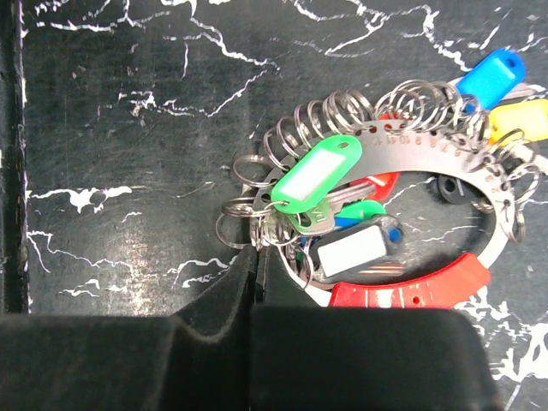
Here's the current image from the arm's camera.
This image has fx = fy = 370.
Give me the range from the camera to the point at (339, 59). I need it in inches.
7.5 in
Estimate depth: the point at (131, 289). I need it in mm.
164 mm
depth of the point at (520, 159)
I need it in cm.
18.8 cm
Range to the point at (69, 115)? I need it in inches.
6.7 in
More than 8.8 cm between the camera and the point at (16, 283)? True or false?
true
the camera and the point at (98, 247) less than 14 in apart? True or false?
true
